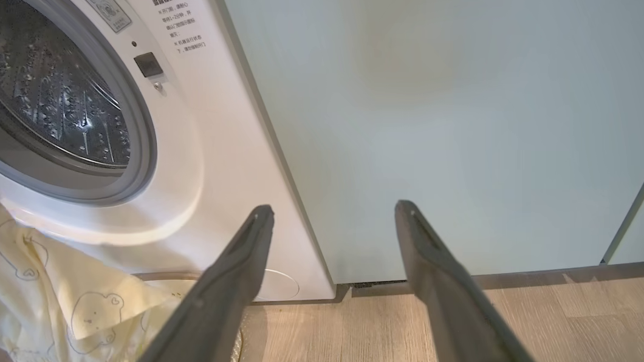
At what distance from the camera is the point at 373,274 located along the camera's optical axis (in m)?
0.492

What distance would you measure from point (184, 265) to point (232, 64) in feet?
1.263

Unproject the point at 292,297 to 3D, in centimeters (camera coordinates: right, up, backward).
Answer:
(-5.5, -22.3, -56.8)

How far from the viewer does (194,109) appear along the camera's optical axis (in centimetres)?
31.7

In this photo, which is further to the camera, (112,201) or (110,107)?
(112,201)

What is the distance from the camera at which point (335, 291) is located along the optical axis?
55.6 centimetres

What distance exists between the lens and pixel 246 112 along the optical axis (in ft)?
1.026

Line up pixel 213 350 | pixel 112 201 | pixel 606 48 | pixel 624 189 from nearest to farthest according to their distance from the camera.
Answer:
pixel 213 350 → pixel 606 48 → pixel 624 189 → pixel 112 201

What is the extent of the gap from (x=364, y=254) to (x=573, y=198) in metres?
0.287

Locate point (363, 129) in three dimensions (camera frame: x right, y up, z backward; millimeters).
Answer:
(45, 55, -312)

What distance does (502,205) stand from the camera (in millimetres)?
367

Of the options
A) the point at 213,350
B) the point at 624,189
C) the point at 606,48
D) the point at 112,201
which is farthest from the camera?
the point at 112,201

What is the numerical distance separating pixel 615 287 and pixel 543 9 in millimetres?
532

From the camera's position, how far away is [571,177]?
1.080ft

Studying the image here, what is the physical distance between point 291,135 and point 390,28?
146 millimetres

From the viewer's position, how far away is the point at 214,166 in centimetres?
36.6

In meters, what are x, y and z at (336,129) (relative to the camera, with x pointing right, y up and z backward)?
(0.016, 0.054, -0.315)

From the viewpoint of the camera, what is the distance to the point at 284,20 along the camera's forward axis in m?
0.249

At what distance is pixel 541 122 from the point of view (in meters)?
0.288

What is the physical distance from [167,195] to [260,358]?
0.338 metres

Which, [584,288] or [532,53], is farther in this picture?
[584,288]

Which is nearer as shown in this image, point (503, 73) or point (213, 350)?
point (213, 350)

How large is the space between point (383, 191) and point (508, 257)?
24.3 centimetres
